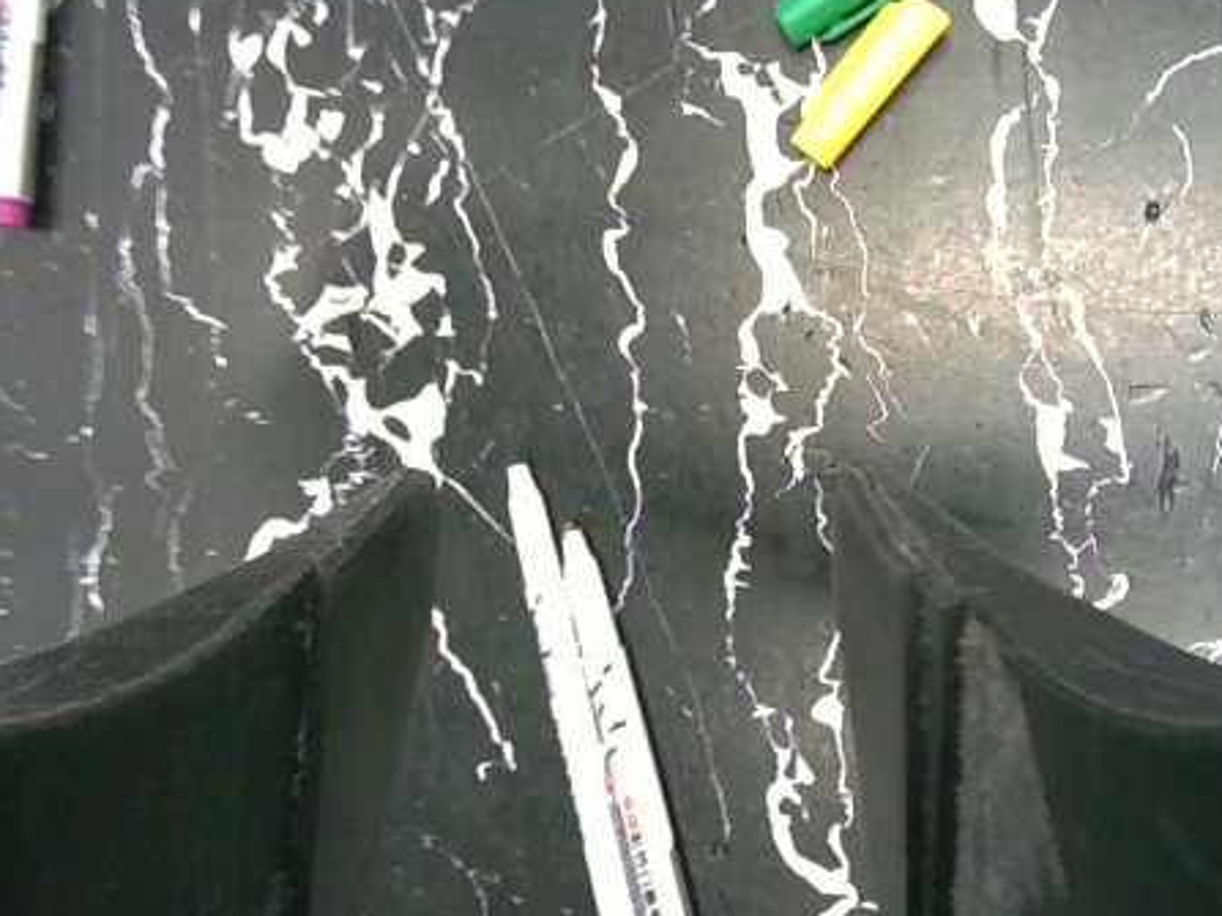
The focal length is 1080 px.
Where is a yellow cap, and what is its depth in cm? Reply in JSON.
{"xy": [906, 28], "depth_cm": 23.4}
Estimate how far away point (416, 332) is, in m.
0.27
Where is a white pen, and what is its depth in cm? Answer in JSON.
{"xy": [646, 821], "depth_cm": 24.4}
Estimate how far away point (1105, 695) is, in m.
0.07
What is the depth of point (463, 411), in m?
0.27
